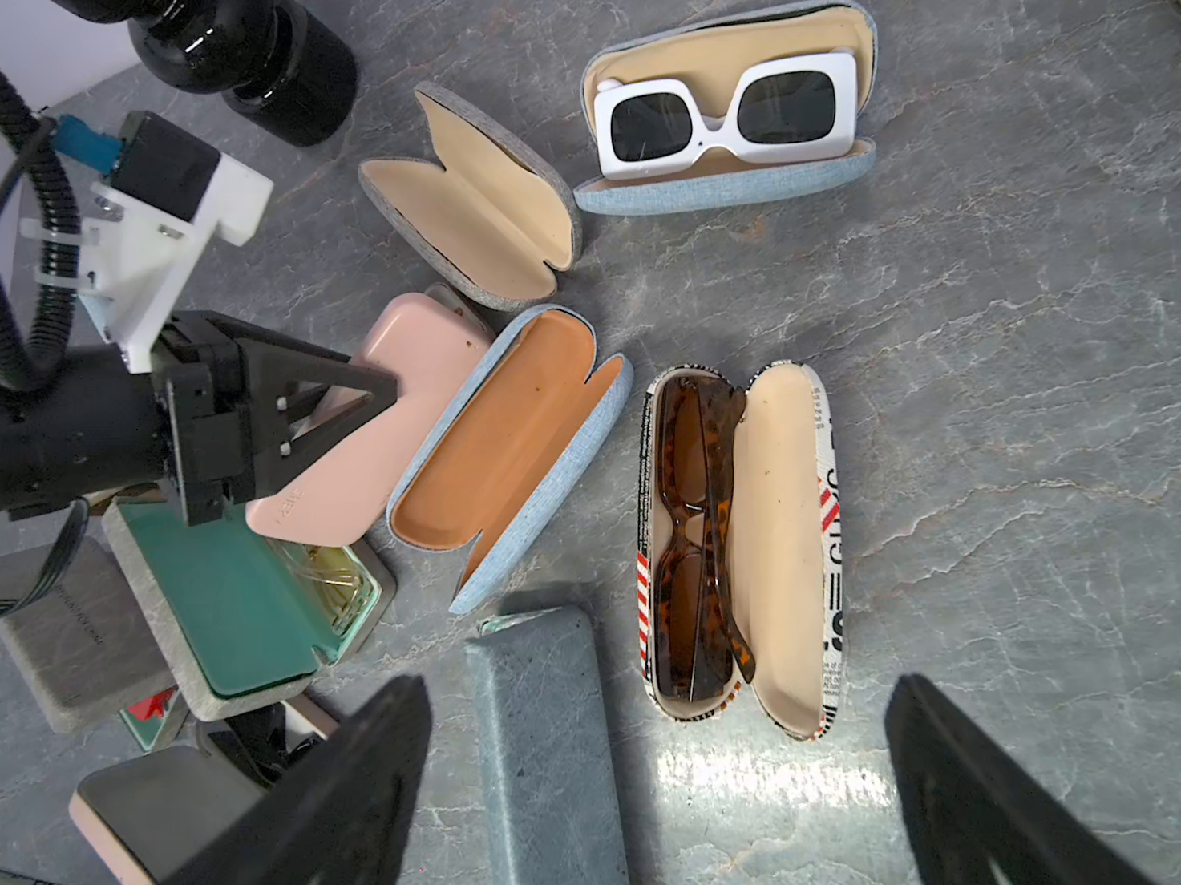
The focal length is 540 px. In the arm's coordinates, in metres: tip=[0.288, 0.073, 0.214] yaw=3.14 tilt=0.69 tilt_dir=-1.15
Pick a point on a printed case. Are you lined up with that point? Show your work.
Printed case: at (785, 537)
Spot straight below the gripper: (771, 577)
Gap right in the image ≈ 0.007 m
Gap up in the image ≈ 0.017 m
Image right, in the arm's axes = (cos(yaw), sin(yaw)) = (cos(3.14), sin(3.14)) = (-1.000, 0.002)
Image up, in the arm's axes = (-sin(yaw), cos(yaw)) = (-0.002, -1.000)
Move = gap right × image right + gap up × image up = 0.007 × (-1.000, 0.002) + 0.017 × (-0.002, -1.000) = (-0.007, -0.017) m
New position = tip + move = (0.288, 0.073) + (-0.007, -0.017) = (0.281, 0.056) m
Distance to move = √((-0.007)² + (-0.017)²) = 0.018 m
Lined up (within 0.02 m)? 0.018 < 0.02, so yes
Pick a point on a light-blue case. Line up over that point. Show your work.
Light-blue case: at (719, 185)
Spot straight below the gripper: (771, 577)
Gap right in the image ≈ -0.016 m
Gap up in the image ≈ 0.174 m
Image right, in the arm's axes = (cos(yaw), sin(yaw)) = (cos(3.14), sin(3.14)) = (-1.000, 0.002)
Image up, in the arm's axes = (-sin(yaw), cos(yaw)) = (-0.002, -1.000)
Move = gap right × image right + gap up × image up = -0.016 × (-1.000, 0.002) + 0.174 × (-0.002, -1.000) = (0.016, -0.174) m
New position = tip + move = (0.288, 0.073) + (0.016, -0.174) = (0.304, -0.101) m
Distance to move = √(0.016² + (-0.174)²) = 0.175 m
Lined up to begin with (within 0.02 m)? 0.175 ≥ 0.02, so no
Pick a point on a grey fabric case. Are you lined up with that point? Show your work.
Grey fabric case: at (479, 193)
Spot straight below the gripper: (771, 577)
Gap right in the image ≈ -0.190 m
Gap up in the image ≈ 0.225 m
Image right, in the arm's axes = (cos(yaw), sin(yaw)) = (cos(3.14), sin(3.14)) = (-1.000, 0.002)
Image up, in the arm's axes = (-sin(yaw), cos(yaw)) = (-0.002, -1.000)
Move = gap right × image right + gap up × image up = -0.190 × (-1.000, 0.002) + 0.225 × (-0.002, -1.000) = (0.190, -0.225) m
New position = tip + move = (0.288, 0.073) + (0.190, -0.225) = (0.478, -0.152) m
Distance to move = √(0.190² + (-0.225)²) = 0.294 m
Lined up (within 0.02 m)? 0.294 ≥ 0.02, so no
